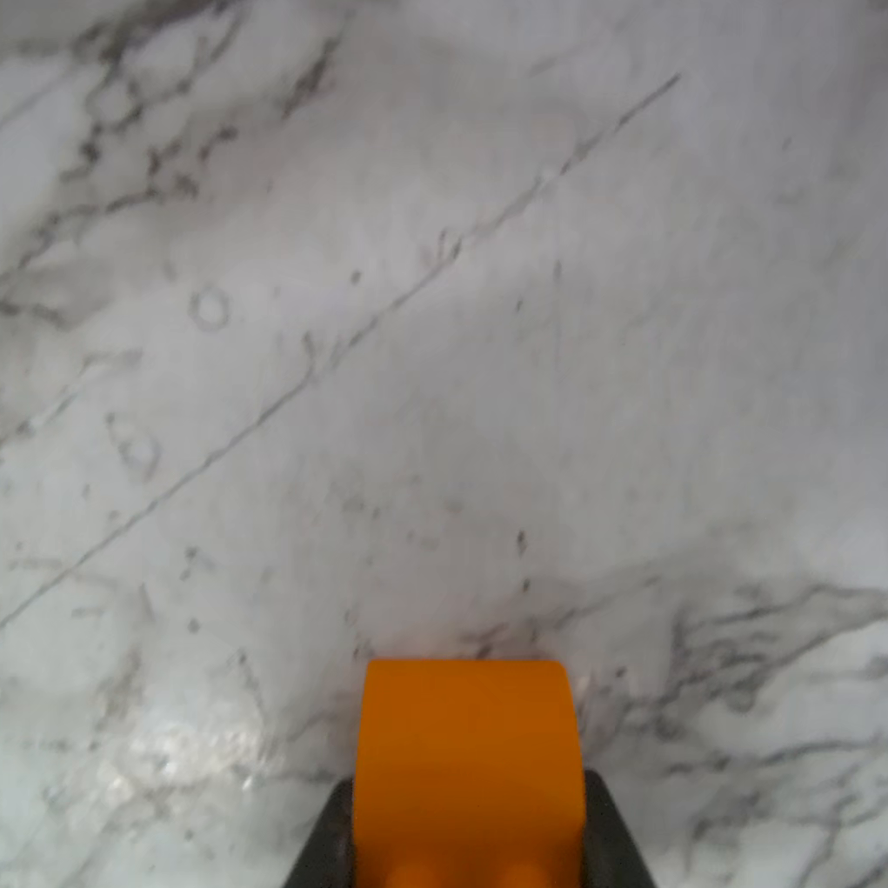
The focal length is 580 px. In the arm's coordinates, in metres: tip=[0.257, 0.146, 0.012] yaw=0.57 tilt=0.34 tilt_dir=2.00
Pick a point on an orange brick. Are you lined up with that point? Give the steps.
Orange brick: at (469, 731)
Where the gripper would land: (457, 819)
Offset right in the picture ~ 0.000 m
Offset up in the picture ~ 0.021 m
Picture right, in the arm's axes = (cos(yaw), sin(yaw)) = (cos(0.57), sin(0.57)) = (0.842, 0.540)
Picture up, in the arm's axes = (-sin(yaw), cos(yaw)) = (-0.540, 0.842)
Move = offset right * picture right + offset up * picture up = 0.000 * (0.842, 0.540) + 0.021 * (-0.540, 0.842) = (-0.011, 0.018) m
New position = tip + move = (0.257, 0.146) + (-0.011, 0.018) = (0.246, 0.164) m
Length of the move = sqrt((-0.011)**2 + 0.018**2) = 0.021 m
Lined up (within 0.02 m)? 0.021 >= 0.02, so no
